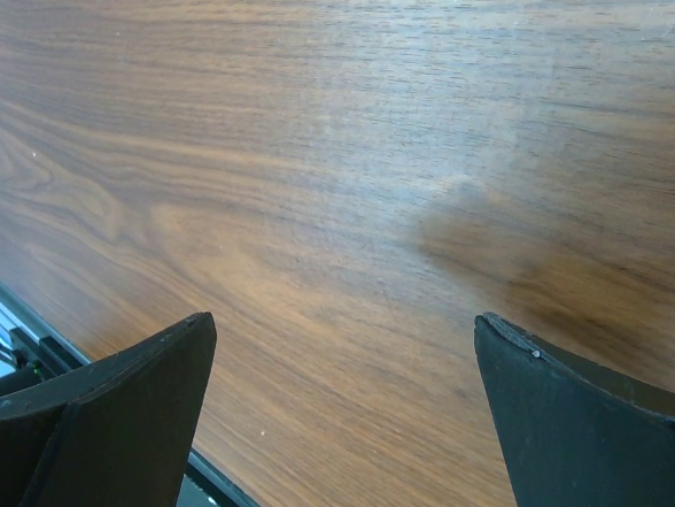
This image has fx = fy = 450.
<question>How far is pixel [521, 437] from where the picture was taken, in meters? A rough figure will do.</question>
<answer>Maybe 0.11 m.</answer>
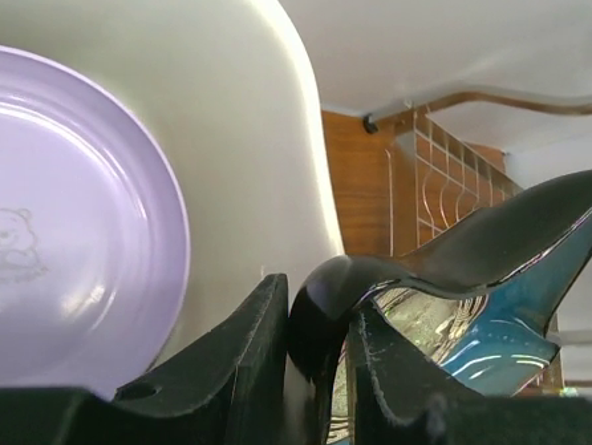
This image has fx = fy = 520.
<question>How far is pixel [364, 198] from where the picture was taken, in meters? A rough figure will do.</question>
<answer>Maybe 0.58 m.</answer>
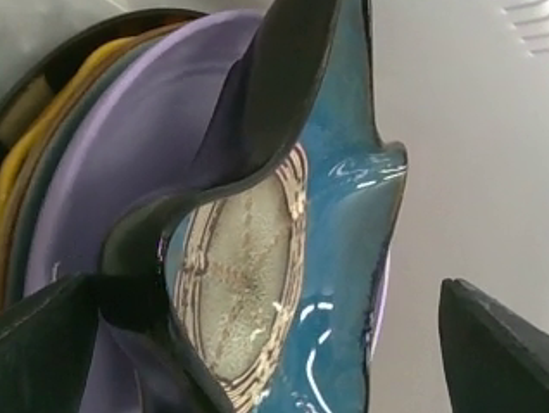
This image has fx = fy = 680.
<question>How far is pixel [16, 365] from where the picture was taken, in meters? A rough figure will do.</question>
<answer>Maybe 0.11 m.</answer>
